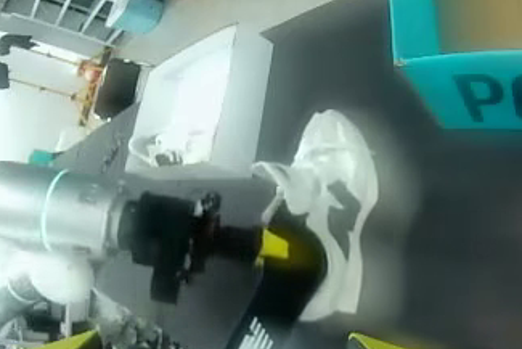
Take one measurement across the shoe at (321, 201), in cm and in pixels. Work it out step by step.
Physical size ≈ 26.0 cm
Opposite edges: (305, 127), (345, 313)
Apparent size = √((345 − 305)² + (313 − 127)²) = 190 px
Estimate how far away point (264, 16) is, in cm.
190.1
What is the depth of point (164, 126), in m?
0.843
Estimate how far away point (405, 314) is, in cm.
36.3
